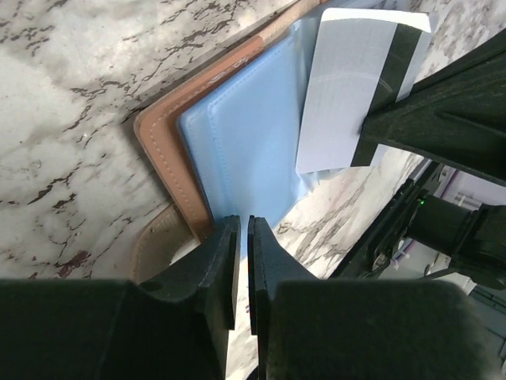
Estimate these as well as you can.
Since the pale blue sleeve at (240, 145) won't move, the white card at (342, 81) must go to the left in the image to meet it.
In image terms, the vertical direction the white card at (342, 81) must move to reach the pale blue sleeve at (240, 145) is down.
